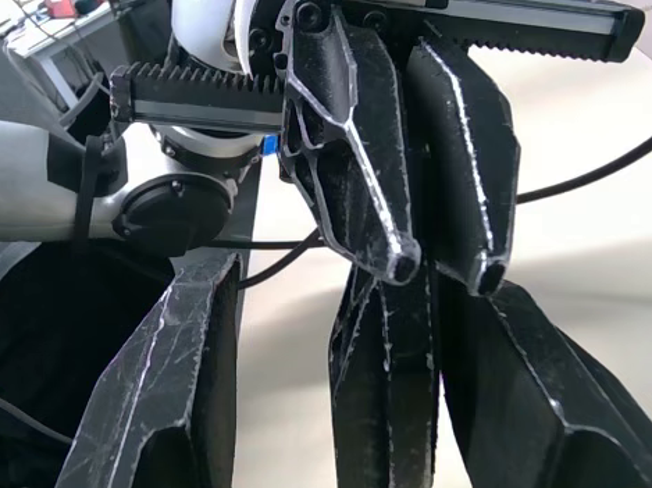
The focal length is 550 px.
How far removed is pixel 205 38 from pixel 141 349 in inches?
6.62

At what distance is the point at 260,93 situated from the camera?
0.143 meters

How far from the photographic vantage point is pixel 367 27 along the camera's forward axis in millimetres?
107

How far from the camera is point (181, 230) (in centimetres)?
30.3

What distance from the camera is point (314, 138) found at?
8.6 cm

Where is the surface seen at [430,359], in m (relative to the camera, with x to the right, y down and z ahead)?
(0.014, 0.015, 0.075)

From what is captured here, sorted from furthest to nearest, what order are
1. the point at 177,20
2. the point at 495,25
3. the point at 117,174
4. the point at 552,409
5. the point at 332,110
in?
the point at 117,174, the point at 177,20, the point at 495,25, the point at 332,110, the point at 552,409

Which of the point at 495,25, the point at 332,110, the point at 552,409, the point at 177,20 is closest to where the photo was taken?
the point at 552,409

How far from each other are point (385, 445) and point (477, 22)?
9.1 cm

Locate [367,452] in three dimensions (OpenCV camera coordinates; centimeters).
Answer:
(0.6, 3.0, 8.2)

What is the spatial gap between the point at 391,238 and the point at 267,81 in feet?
0.306

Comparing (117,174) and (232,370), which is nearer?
(232,370)

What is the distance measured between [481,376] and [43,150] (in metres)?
0.283

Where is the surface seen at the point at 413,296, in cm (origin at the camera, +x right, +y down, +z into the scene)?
(1.2, 0.7, 7.4)

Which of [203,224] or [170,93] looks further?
[203,224]

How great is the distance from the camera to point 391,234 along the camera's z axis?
6.3 cm

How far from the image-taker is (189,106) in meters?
0.142

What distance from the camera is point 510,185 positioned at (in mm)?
68

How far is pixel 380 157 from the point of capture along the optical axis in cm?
6.9

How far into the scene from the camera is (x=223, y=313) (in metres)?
0.074

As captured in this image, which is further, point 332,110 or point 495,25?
point 495,25

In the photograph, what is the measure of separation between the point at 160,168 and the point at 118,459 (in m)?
0.246
